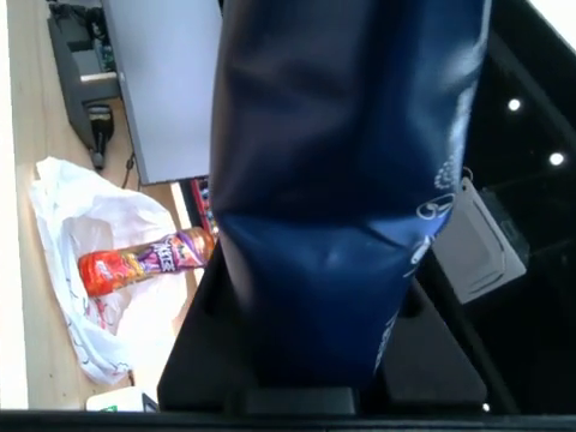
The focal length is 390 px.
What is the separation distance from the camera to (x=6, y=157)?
1.202ft

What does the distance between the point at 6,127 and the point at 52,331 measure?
0.21 metres

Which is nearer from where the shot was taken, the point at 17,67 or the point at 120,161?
the point at 17,67

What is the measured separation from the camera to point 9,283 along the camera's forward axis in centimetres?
30.9

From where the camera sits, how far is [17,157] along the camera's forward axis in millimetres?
377

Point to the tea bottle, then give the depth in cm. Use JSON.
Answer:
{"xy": [147, 262], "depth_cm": 54.9}

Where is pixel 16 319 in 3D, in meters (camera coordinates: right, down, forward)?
(-0.211, 0.081, 0.296)

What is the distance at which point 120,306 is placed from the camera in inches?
23.72

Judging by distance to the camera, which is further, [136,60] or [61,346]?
[136,60]

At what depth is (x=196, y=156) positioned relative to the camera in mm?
904

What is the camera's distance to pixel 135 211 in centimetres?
63.9

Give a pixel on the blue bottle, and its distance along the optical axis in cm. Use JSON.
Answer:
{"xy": [343, 180], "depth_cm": 5.2}

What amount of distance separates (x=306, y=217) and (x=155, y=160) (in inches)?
33.80

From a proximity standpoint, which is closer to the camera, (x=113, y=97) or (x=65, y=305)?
(x=65, y=305)

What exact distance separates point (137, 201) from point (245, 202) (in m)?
0.61

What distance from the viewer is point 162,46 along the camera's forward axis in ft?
3.11

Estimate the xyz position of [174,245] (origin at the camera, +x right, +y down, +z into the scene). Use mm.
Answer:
(-163, 42, 561)

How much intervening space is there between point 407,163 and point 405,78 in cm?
1.1

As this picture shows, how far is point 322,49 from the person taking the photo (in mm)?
46

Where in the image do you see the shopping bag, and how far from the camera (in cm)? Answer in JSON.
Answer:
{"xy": [79, 204], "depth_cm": 43.0}
